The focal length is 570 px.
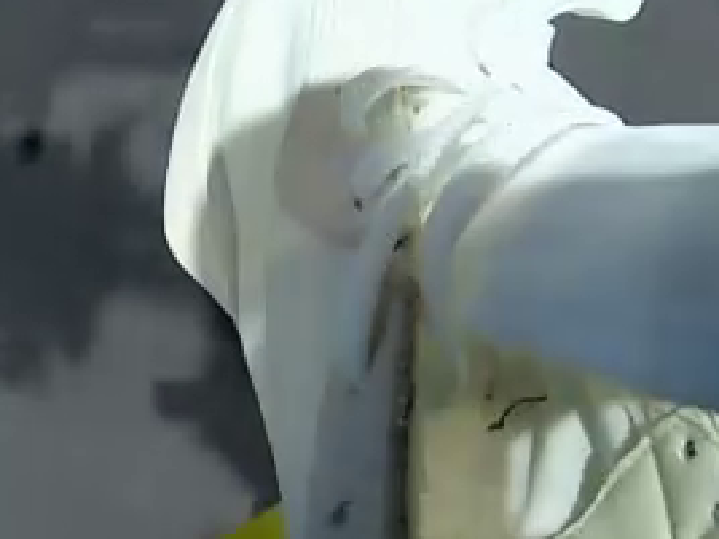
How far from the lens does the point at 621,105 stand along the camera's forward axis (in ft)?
0.786

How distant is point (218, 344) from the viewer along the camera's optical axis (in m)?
0.220

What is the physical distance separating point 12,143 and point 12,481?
15.7 centimetres

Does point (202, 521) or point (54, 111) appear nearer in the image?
point (202, 521)

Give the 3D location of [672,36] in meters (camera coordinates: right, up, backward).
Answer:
(0.163, 0.124, -0.247)

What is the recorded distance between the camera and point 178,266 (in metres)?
0.223

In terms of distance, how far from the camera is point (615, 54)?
24.3 cm

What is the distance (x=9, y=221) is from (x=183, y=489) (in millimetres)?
143

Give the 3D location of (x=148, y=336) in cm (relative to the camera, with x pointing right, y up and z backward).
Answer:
(-8.6, -2.7, -21.9)

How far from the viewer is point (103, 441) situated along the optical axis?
213 millimetres

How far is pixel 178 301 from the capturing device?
8.72 inches

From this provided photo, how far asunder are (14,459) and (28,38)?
0.205m

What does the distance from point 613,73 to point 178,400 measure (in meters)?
0.245

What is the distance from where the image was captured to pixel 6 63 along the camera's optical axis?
23.3 cm

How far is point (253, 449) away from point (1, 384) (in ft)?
0.393

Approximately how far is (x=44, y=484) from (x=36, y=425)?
27 millimetres

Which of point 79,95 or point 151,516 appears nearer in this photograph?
point 151,516

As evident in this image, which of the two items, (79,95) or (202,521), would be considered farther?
(79,95)

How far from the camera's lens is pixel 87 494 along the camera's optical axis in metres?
0.209

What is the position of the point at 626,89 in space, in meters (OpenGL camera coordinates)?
(0.127, 0.087, -0.241)

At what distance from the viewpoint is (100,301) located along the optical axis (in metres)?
0.220
